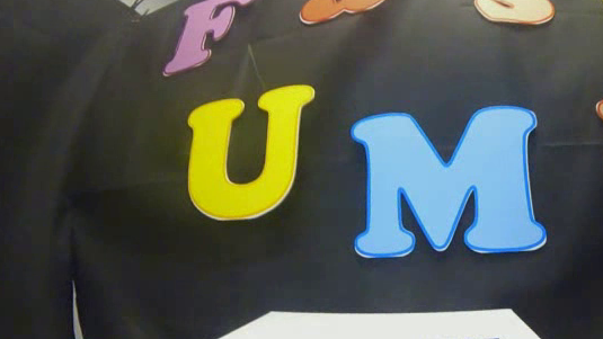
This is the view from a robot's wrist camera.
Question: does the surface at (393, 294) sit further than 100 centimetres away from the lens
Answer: No.

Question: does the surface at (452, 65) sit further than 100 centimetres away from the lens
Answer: No.

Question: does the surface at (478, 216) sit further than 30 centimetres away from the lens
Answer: Yes.

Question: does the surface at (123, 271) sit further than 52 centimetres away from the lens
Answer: Yes.

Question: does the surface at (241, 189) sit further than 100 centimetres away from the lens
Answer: No.

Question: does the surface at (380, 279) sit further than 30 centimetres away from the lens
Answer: Yes.

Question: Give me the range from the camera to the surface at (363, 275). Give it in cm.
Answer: 61 centimetres.

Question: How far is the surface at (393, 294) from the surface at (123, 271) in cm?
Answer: 67 centimetres.

